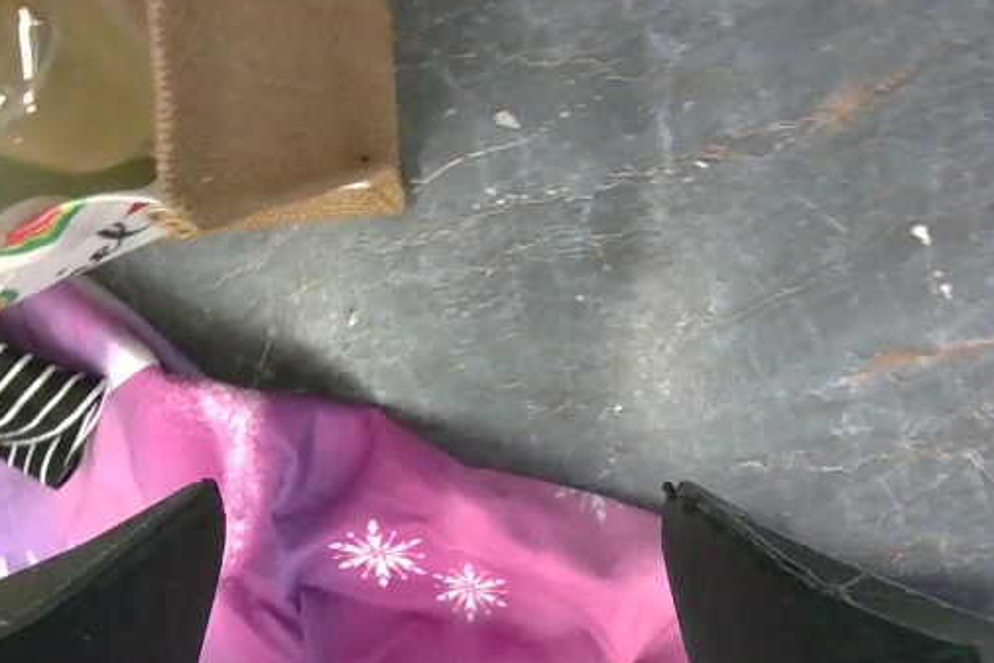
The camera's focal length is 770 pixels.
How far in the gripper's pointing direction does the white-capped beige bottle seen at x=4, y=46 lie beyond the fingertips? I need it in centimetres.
8.2

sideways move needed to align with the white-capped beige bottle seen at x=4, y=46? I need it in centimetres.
left 9.1

